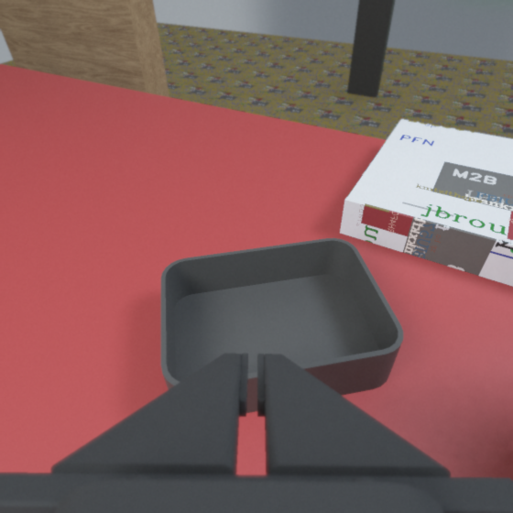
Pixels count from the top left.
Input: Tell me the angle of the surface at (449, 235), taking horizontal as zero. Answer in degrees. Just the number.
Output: 90
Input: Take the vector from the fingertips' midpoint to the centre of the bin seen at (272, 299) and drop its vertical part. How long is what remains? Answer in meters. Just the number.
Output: 0.055
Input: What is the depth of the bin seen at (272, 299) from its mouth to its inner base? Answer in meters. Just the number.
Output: 0.025
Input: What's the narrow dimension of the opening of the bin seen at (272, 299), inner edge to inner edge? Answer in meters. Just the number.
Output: 0.068
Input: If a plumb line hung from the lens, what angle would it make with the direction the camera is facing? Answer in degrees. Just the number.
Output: 48
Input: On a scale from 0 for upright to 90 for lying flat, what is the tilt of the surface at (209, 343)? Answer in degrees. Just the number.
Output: 90
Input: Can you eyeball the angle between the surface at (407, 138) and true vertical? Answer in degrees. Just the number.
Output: 90
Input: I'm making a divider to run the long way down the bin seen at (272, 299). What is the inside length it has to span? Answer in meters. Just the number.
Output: 0.094
